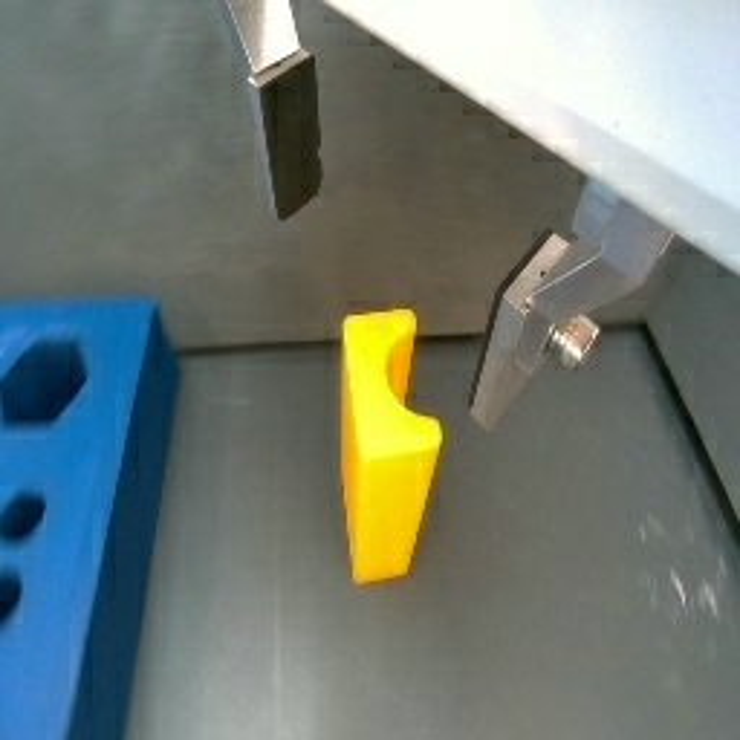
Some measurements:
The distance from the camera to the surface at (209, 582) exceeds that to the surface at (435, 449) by 2.9 in.
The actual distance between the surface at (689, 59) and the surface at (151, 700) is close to 9.7 in.
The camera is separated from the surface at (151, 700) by 8.0 in.
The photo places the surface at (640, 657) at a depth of 8.6 in.
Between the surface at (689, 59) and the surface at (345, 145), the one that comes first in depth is the surface at (689, 59).
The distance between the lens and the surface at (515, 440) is 10.7 in.
